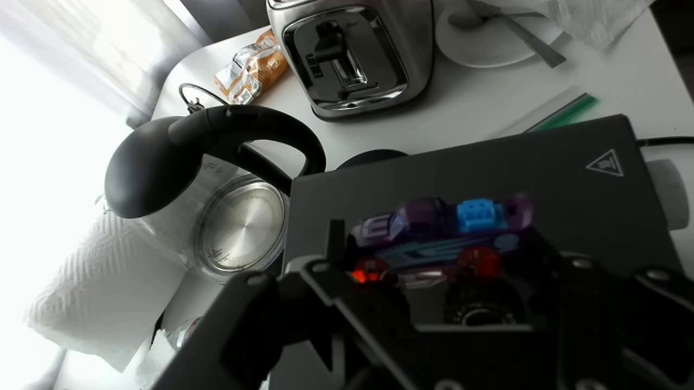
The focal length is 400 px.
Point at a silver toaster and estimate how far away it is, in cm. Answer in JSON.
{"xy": [358, 44], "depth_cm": 44.7}
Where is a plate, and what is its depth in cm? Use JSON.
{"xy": [485, 46], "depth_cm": 51.7}
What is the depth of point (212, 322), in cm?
9.8
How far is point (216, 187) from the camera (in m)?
0.534
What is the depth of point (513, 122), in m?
0.455
